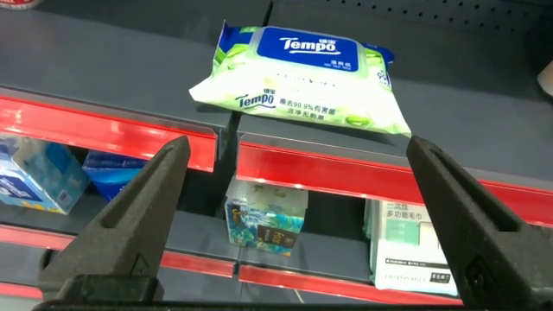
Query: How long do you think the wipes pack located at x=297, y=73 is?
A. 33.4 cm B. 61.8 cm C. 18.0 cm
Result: C. 18.0 cm
